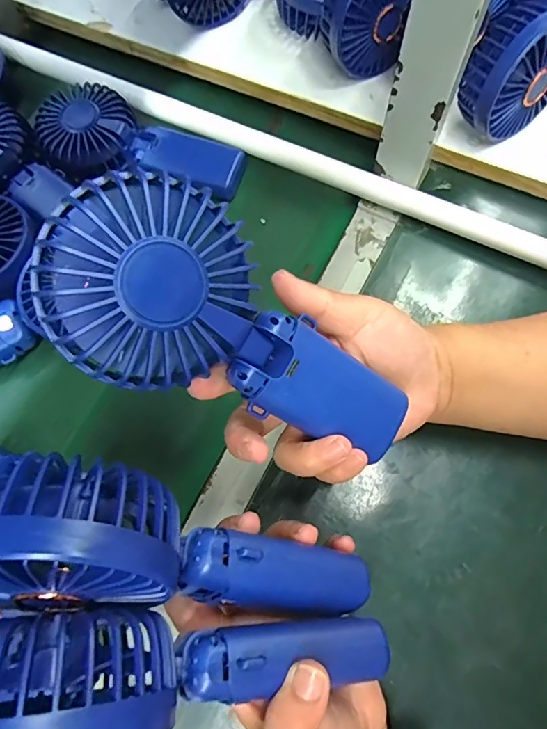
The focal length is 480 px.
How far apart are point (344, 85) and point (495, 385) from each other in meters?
0.305

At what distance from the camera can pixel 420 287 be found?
37.4cm

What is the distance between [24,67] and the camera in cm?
46.1

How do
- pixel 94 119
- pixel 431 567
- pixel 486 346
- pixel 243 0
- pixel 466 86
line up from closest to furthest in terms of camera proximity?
pixel 486 346 → pixel 431 567 → pixel 466 86 → pixel 94 119 → pixel 243 0

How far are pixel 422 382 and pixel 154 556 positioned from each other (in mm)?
169

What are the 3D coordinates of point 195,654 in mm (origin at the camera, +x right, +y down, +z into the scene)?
(-32, 118, 195)

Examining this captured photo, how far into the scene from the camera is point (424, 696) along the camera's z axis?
0.291 m

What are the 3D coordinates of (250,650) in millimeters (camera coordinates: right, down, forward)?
(-9, 118, 197)

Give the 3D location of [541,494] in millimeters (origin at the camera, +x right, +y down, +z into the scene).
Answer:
(182, 88, 326)

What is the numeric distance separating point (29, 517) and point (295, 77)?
1.384 feet

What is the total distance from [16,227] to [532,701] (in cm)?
47.7

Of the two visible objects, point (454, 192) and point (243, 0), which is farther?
point (243, 0)

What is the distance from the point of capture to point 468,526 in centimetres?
31.9

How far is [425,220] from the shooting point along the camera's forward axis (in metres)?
0.388

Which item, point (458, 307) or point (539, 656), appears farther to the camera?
point (458, 307)

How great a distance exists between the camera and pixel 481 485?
0.327 metres

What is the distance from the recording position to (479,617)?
30.3 centimetres

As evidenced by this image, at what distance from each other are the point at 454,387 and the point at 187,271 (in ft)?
0.574

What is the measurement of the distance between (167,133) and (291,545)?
1.162ft

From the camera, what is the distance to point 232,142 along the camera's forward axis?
1.363ft

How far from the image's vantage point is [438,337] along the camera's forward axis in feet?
0.916

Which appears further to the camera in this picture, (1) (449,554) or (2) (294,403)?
(1) (449,554)

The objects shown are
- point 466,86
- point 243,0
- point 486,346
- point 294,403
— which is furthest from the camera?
point 243,0
